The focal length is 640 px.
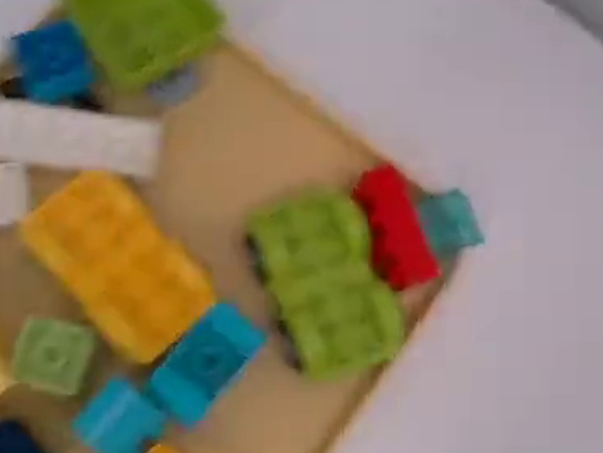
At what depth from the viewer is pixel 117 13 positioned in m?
0.332

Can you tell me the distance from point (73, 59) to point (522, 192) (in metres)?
0.266

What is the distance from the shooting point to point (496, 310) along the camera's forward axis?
363 mm

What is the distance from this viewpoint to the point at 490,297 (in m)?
0.365

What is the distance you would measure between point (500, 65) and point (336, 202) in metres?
0.160

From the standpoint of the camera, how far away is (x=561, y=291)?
1.227 feet

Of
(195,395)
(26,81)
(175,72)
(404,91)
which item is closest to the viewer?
(195,395)

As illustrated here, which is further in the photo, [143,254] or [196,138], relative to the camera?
[196,138]

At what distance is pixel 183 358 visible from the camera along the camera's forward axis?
304 millimetres

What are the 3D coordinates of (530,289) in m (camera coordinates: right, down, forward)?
(0.133, 0.037, 0.371)

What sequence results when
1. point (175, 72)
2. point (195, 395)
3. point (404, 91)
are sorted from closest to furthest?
point (195, 395) < point (175, 72) < point (404, 91)

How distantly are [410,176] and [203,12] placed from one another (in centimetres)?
14.7

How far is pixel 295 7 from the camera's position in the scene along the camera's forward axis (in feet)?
1.325

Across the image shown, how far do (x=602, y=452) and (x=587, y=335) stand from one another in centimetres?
6.6

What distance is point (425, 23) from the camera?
41.5 cm

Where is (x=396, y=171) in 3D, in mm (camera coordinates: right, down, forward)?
(50, -28, 342)

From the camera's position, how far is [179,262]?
311 mm

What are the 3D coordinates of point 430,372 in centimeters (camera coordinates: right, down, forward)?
(7.1, 8.1, 34.6)

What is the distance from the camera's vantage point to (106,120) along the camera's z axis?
1.121 feet

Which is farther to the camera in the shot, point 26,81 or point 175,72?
point 175,72

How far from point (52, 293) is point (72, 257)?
29 millimetres

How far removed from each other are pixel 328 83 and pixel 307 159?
0.176 ft

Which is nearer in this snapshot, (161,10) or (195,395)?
(195,395)
